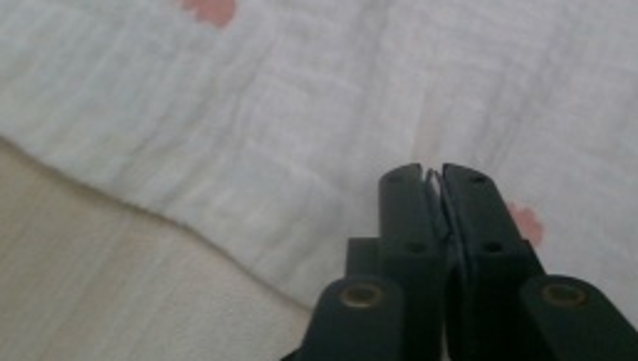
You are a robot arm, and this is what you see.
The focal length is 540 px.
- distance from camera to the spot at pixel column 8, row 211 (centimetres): 11.9
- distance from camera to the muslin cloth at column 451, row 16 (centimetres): 14.0
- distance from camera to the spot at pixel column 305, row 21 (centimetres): 13.8
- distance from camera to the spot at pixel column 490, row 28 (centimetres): 13.8
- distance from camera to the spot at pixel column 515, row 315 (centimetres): 7.2
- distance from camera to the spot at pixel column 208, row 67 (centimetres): 13.2
